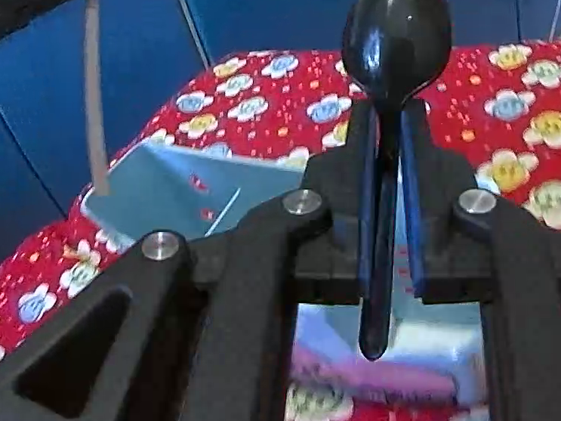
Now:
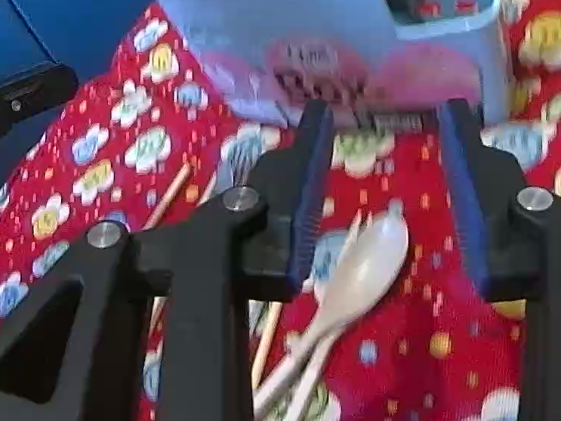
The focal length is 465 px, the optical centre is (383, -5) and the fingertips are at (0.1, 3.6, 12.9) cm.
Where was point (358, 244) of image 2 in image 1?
out of view
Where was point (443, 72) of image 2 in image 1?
[413, 375]
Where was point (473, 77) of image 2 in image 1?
[447, 382]
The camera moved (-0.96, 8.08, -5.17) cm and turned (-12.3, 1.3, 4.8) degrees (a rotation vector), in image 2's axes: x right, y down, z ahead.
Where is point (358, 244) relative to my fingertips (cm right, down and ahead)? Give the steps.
Match in image 1: out of view, so can't triangulate
Estimated depth: about 18.9 cm
Right of the camera: about -1.2 cm
Down from the camera: about 11.3 cm
Offset = (right, down, depth) - fingertips = (-1.2, 11.3, 18.9) - (0.1, 3.6, 12.9) = (-1.3, 7.7, 6.0) cm
Between the fingers? no
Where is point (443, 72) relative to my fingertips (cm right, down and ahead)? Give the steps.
Match in image 1: (413, 375)
Lens distortion: too large to triangulate
Estimated depth: about 22.0 cm
Right of the camera = (x - centre x) * depth / focal length = (443 - 383) * 22.0 / 465 = 2.8 cm
Down from the camera = (y - centre y) * depth / focal length = (72 - (-5)) * 22.0 / 465 = 3.6 cm
Offset = (right, down, depth) - fingertips = (2.8, 3.6, 22.0) - (0.1, 3.6, 12.9) = (2.7, 0.0, 9.1) cm
Between the fingers? no
